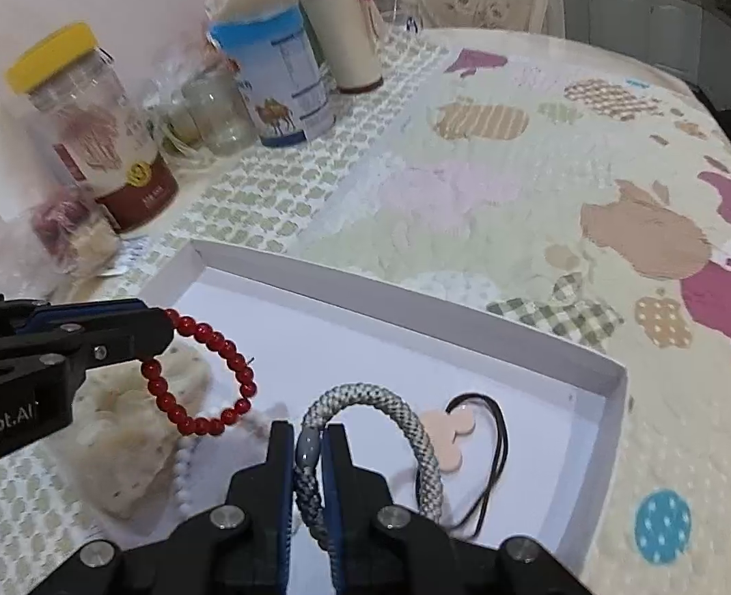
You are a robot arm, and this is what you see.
Estimate the distance that separates the surface at (56, 449) and the surface at (644, 474). Answer in cm.
37.8 cm

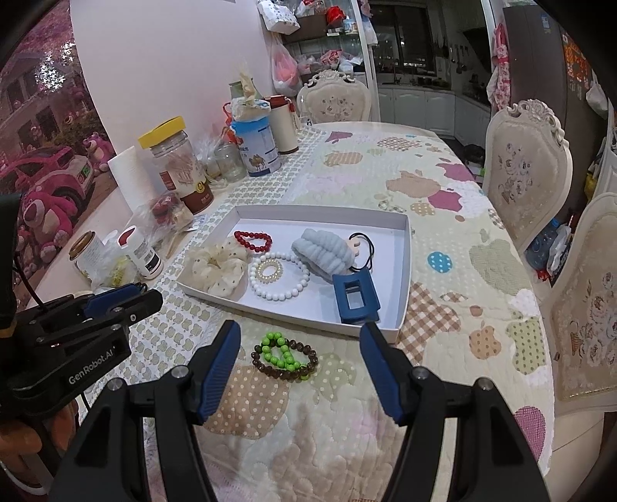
Estimate the distance that separates the surface at (381, 157) and the surface at (487, 253). Answer in cm.
40.2 cm

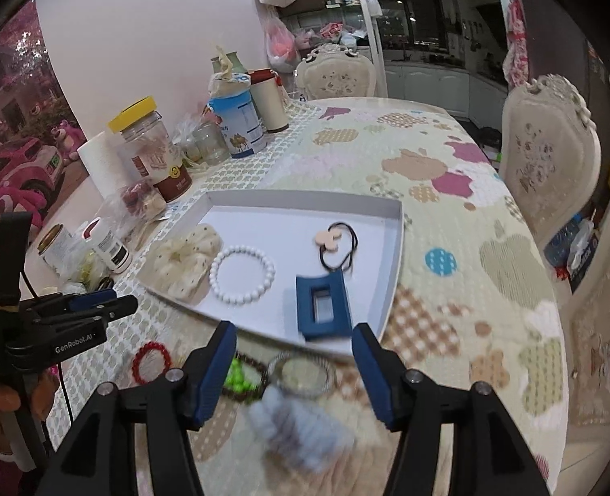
Estimate the distance that separates the surface at (238, 432) and the surface at (383, 339). Answer in cm.
16.4 cm

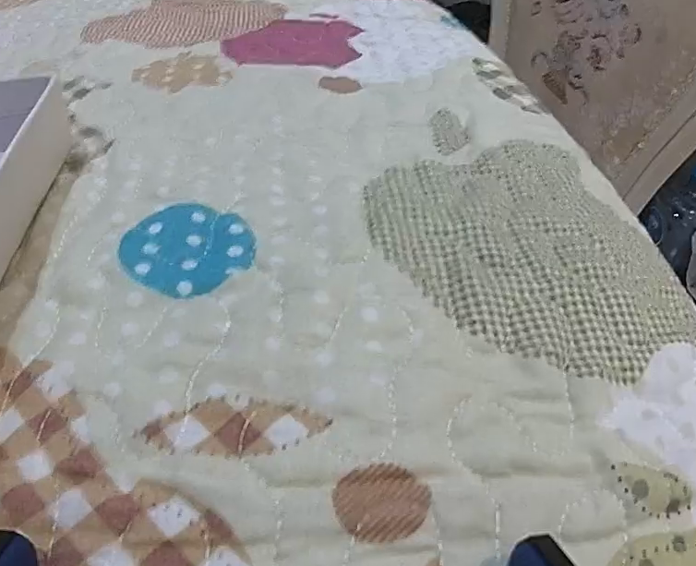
Estimate the distance that separates the surface at (44, 507) and the surface at (232, 355). Answer in cm.
6.0 cm

